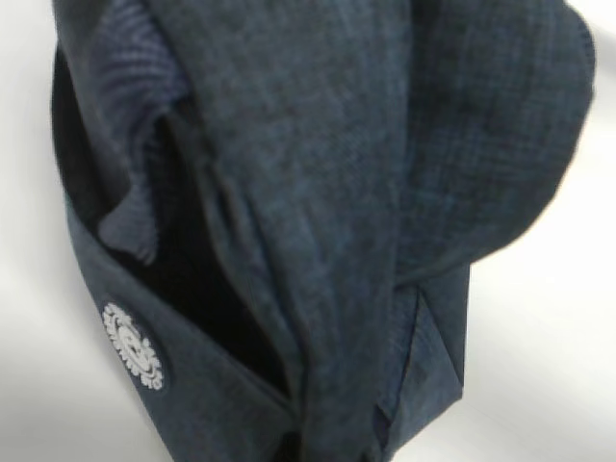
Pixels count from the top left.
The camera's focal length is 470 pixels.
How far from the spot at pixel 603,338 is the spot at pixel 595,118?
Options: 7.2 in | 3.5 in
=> 7.2 in
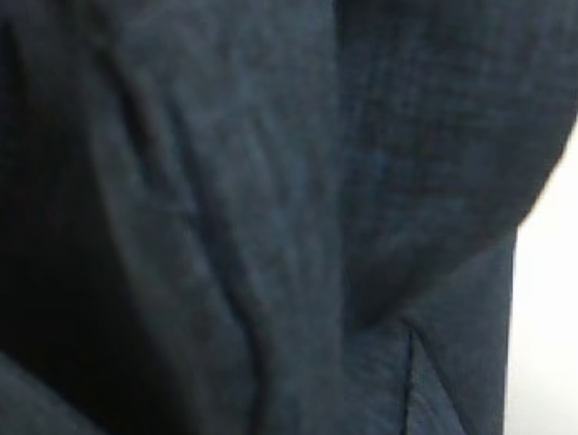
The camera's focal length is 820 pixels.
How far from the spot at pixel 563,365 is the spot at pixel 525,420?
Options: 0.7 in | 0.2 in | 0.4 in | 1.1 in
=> 1.1 in
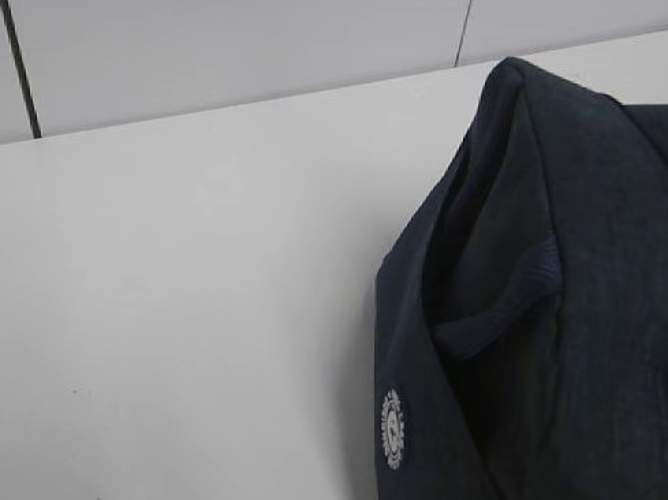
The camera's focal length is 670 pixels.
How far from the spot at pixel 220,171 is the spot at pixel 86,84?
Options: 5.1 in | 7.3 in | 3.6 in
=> 5.1 in
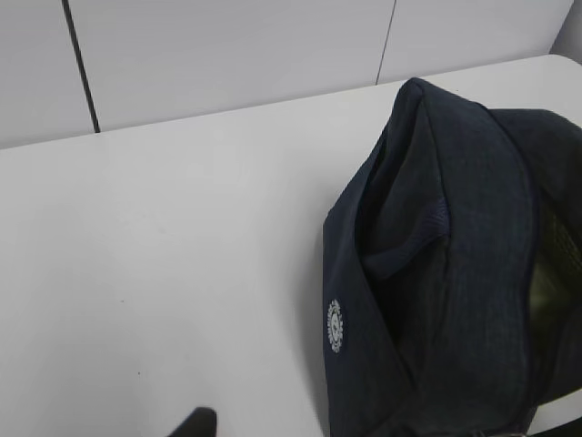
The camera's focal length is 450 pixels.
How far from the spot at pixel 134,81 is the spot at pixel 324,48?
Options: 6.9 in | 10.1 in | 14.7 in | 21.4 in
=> 10.1 in
